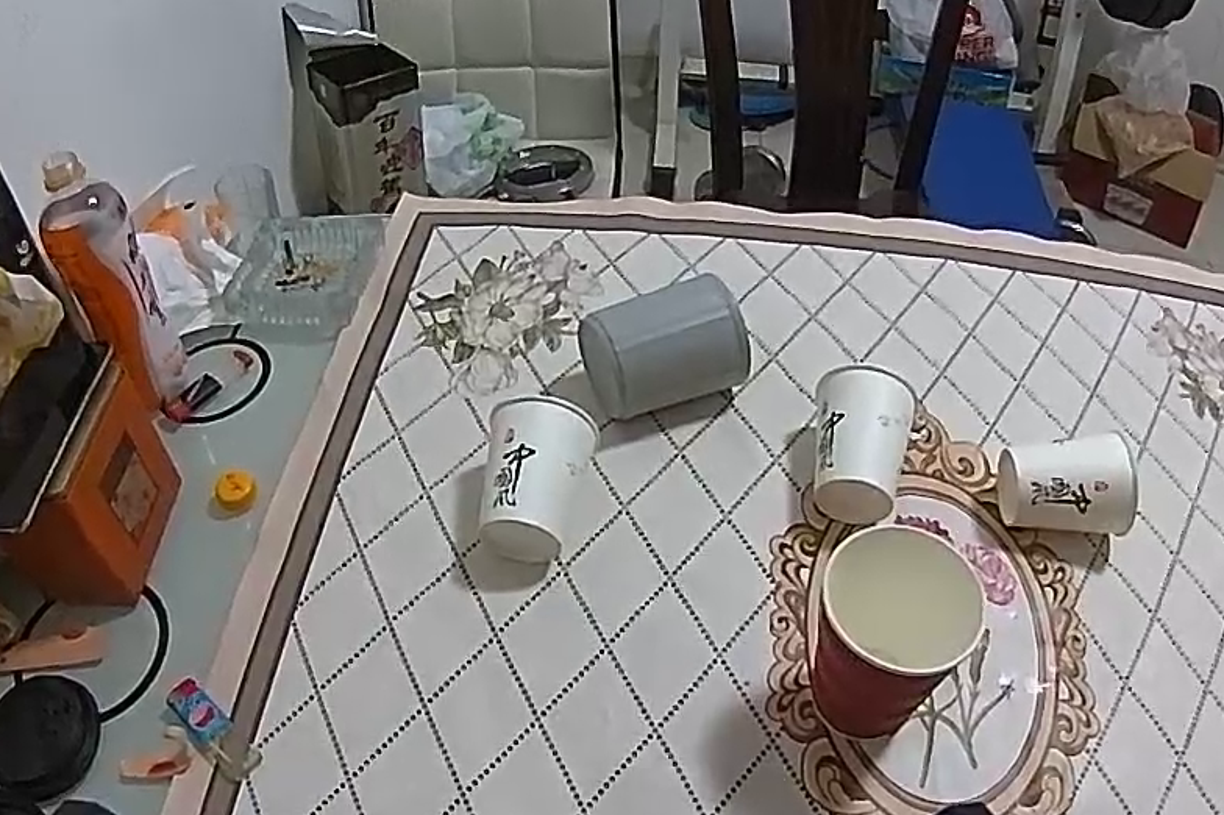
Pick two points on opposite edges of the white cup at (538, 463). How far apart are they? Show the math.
Real size: about 10.8 cm
Endpoints: (526, 561), (547, 395)
Apparent size = sqrt((547 - 526)^2 + (561 - 395)^2) = 167 px
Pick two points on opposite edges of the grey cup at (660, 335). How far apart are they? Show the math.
Real size: about 7.9 cm
Endpoints: (645, 295), (686, 400)
Apparent size = sqrt((686 - 645)^2 + (400 - 295)^2) = 113 px
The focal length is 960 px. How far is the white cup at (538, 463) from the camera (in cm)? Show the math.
Depth = focal length * real size / apparent size = 960 * 10.8 / 167 = 62.1 cm
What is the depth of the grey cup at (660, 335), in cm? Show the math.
Depth = focal length * real size / apparent size = 960 * 7.9 / 113 = 67.1 cm
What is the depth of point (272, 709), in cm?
57.6
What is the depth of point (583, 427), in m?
0.624
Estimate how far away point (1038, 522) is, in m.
0.585
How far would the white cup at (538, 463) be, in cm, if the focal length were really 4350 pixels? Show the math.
Depth = focal length * real size / apparent size = 4350 * 10.8 / 167 = 281.3 cm
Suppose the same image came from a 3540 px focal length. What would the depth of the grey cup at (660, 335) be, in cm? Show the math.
Depth = focal length * real size / apparent size = 3540 * 7.9 / 113 = 247.5 cm
